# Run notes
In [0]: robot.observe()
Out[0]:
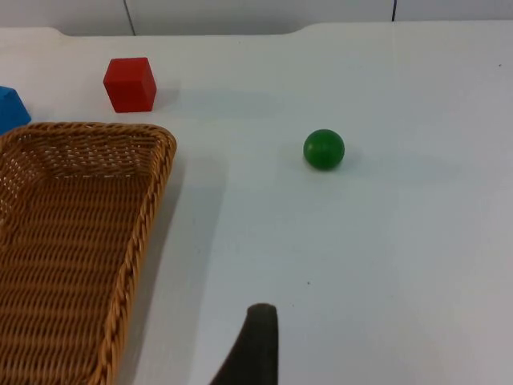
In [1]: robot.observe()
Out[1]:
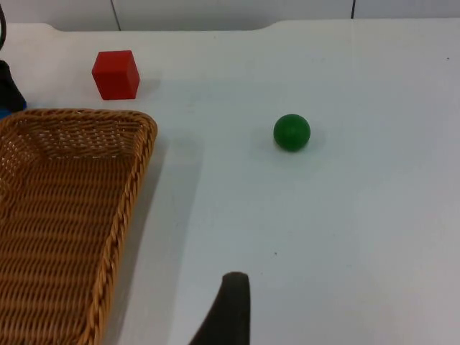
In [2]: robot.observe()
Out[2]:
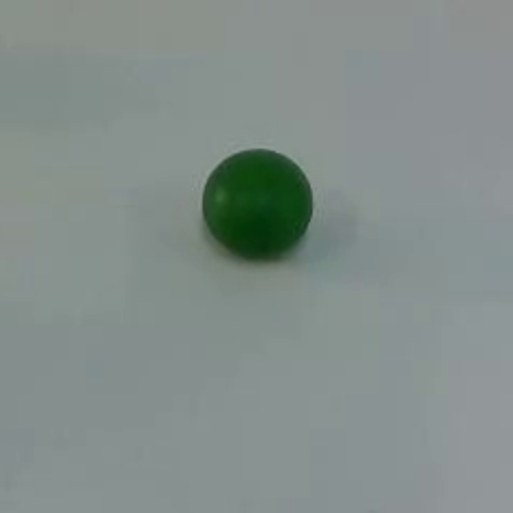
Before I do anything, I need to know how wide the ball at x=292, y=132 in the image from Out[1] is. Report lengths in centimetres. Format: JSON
{"estimate_cm": 4.3}
